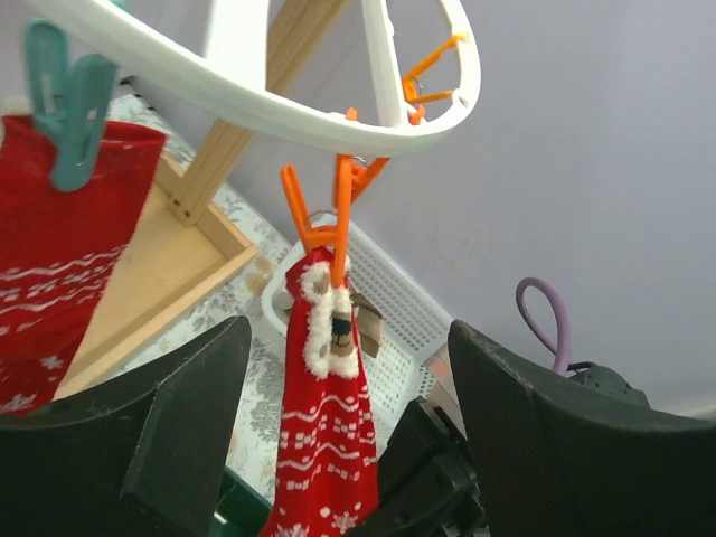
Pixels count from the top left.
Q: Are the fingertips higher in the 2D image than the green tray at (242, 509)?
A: yes
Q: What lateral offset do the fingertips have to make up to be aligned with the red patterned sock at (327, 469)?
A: 0.011 m to the left
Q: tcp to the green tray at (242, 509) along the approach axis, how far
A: approximately 0.021 m
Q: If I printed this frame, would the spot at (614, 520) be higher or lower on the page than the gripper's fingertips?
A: lower
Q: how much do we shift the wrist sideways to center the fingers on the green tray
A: 0.114 m to the left
